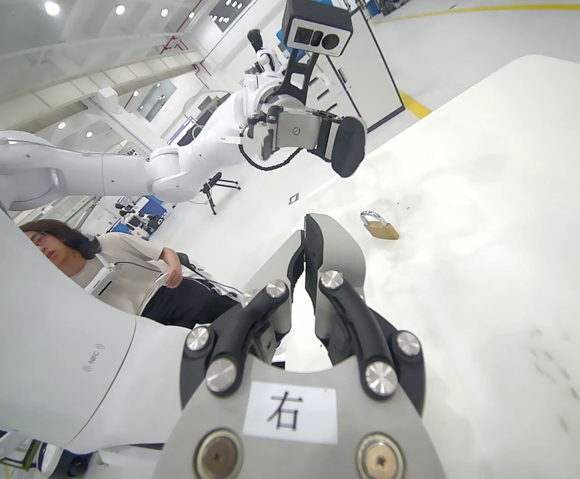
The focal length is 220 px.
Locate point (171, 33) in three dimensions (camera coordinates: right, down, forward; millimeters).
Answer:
(-2781, -4578, 4689)

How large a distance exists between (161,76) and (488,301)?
678.2 centimetres

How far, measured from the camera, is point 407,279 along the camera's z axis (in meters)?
0.27

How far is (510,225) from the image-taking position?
22.3 centimetres

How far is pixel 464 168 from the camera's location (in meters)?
0.31

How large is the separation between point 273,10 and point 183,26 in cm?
226.3

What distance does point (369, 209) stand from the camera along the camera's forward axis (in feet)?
1.31

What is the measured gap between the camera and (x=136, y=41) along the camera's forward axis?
4.18m

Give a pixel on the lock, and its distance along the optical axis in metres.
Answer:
[379, 224], 0.317 metres

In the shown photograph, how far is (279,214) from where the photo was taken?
2390mm

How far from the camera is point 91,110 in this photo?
141.18 inches

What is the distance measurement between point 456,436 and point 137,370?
42.3cm

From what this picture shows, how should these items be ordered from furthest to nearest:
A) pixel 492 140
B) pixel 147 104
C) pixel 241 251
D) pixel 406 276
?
1. pixel 147 104
2. pixel 241 251
3. pixel 492 140
4. pixel 406 276

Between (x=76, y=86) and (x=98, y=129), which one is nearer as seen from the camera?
(x=76, y=86)

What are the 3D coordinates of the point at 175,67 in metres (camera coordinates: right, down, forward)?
(-2.808, -3.948, 5.040)

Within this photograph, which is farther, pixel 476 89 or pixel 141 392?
pixel 476 89

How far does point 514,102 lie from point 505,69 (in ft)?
0.41

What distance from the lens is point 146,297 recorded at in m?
1.02
